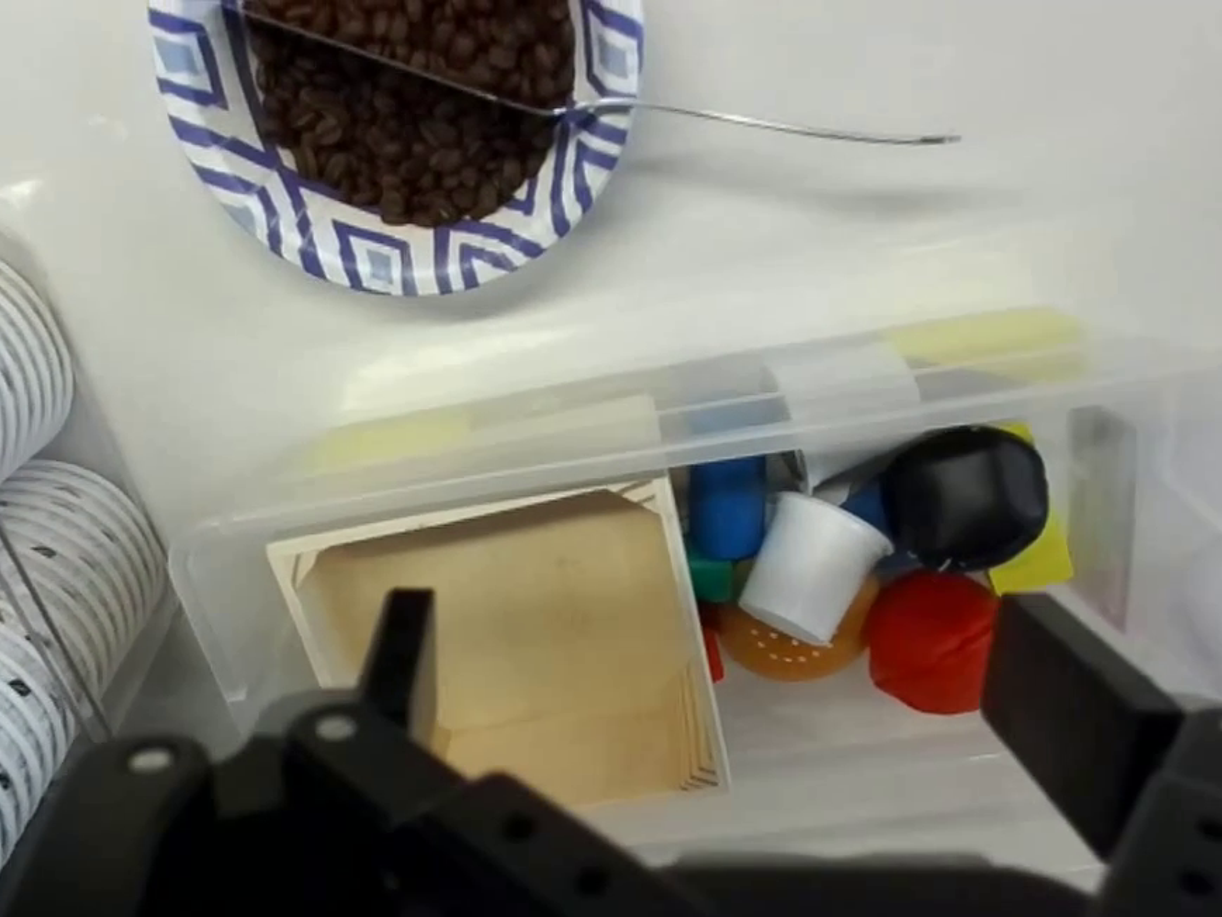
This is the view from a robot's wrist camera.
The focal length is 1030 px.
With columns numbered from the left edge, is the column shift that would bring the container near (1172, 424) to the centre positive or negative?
negative
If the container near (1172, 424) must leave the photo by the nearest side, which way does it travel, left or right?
right
